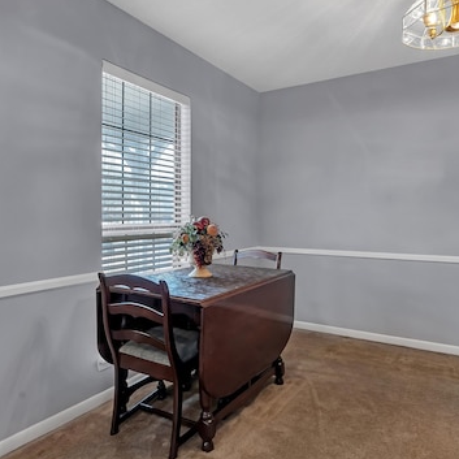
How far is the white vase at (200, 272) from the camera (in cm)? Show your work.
Endpoints: (188, 275), (212, 275)
Physical size ~ 14.9 cm
Apparent size = 212 - 188 = 24 px
Focal length ~ 390 px
Depth = focal length * physical size / apparent size = 390 * 14.9 / 24 = 242.1 cm
